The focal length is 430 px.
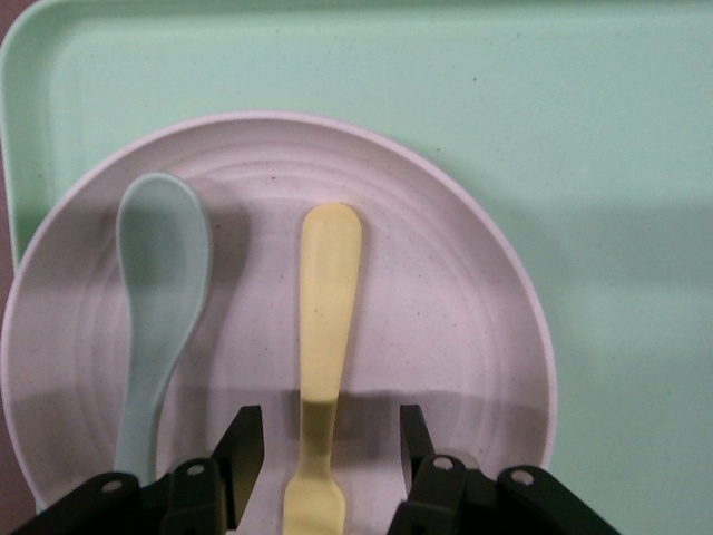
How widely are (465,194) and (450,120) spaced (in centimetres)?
3.3

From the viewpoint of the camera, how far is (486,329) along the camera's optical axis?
165 millimetres

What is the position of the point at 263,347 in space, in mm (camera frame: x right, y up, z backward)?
(-38, -31, -173)

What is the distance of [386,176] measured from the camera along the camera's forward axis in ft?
0.509

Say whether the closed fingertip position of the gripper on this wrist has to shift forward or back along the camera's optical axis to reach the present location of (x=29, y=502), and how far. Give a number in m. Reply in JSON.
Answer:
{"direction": "forward", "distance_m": 0.034}

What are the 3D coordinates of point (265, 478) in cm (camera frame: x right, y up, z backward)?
(-3.9, -8.8, -18.0)

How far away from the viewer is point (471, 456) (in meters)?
0.167

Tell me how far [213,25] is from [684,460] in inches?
9.77

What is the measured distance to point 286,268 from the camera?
0.168m

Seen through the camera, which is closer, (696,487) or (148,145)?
(148,145)

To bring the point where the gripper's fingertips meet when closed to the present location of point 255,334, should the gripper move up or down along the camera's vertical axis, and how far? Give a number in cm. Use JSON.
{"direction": "up", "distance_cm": 3.4}

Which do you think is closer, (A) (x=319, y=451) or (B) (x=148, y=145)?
(B) (x=148, y=145)

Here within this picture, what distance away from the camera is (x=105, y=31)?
0.551 feet

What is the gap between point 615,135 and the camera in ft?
0.509

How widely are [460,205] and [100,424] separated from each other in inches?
6.35

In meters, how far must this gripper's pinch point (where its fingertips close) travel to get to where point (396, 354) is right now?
0.037

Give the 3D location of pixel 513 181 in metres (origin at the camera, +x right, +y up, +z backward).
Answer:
(0.057, 0.033, -0.160)

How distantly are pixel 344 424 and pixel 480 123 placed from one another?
0.128m

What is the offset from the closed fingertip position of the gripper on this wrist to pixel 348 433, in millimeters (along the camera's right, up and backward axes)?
(6, -6, -10)

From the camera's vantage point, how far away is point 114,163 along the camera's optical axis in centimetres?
14.5

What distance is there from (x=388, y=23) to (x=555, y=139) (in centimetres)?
7.5

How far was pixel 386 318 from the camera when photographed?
0.168 m

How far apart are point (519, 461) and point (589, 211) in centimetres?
9.5

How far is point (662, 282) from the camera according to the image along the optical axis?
0.524 feet
